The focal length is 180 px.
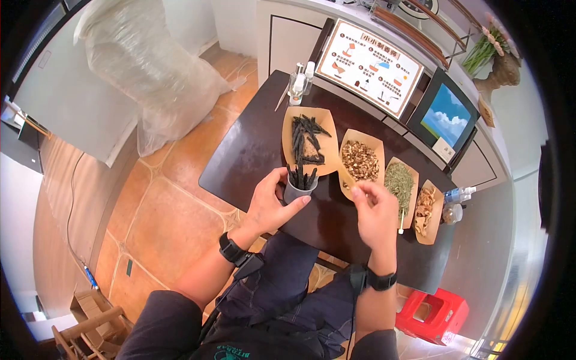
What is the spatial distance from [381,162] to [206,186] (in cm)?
41.1

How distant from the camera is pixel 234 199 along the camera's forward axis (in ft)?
1.27

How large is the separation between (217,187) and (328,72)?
44.3 cm

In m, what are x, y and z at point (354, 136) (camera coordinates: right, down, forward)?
(0.195, -0.122, 0.400)

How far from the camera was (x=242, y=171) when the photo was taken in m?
0.40

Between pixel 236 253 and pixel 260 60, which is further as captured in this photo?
pixel 260 60

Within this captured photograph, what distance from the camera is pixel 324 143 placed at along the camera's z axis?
40.0cm

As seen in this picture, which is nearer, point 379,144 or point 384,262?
point 384,262

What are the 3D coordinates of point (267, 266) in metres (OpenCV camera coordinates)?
(-0.014, 0.198, 0.427)

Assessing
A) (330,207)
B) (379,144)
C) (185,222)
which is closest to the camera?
(379,144)

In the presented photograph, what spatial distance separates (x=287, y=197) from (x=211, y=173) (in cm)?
17.6

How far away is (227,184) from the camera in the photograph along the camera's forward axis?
1.286 ft

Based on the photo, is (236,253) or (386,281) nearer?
(386,281)

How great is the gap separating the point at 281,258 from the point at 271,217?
0.17 metres

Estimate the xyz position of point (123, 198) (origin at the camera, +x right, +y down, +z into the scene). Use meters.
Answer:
(-0.999, 0.077, 0.925)

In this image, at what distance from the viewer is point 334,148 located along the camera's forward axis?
38.7 centimetres

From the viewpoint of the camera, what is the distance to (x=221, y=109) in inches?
41.52

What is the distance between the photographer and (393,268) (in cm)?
22.8

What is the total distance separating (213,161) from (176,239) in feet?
2.57

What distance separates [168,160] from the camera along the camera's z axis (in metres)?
1.00

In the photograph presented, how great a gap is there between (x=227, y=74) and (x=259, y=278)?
51.04 inches

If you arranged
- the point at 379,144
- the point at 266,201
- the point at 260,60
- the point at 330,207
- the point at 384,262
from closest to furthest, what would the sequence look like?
the point at 384,262
the point at 266,201
the point at 379,144
the point at 330,207
the point at 260,60

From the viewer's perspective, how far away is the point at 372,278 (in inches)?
9.83
